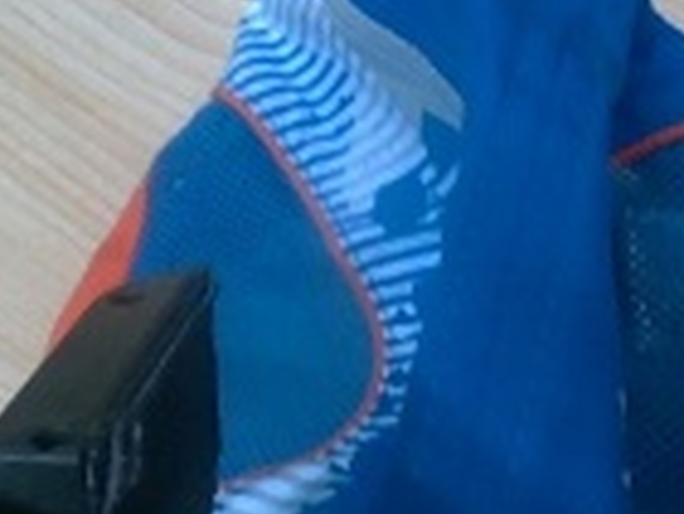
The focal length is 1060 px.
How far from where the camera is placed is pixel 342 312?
0.195 meters

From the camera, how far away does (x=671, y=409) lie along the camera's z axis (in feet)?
0.548

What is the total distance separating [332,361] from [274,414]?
0.014 meters

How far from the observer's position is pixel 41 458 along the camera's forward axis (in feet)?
0.229

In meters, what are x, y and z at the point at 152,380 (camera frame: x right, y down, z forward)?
(-0.015, 0.010, 0.083)

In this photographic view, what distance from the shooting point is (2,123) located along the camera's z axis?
0.283m

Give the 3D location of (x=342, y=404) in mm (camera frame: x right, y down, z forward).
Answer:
(0, 26, 187)

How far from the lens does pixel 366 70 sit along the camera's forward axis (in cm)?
19.5

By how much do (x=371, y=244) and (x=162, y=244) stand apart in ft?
0.144

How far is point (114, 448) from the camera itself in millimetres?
74

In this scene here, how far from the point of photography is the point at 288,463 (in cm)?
18.0

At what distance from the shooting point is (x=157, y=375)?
84 millimetres

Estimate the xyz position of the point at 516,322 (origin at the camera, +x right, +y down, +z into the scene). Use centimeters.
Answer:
(2.0, 0.8, 12.2)

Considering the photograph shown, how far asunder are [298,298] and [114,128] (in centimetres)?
10.0

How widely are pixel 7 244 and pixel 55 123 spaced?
3.5 centimetres

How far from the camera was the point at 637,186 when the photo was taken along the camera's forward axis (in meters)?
0.187
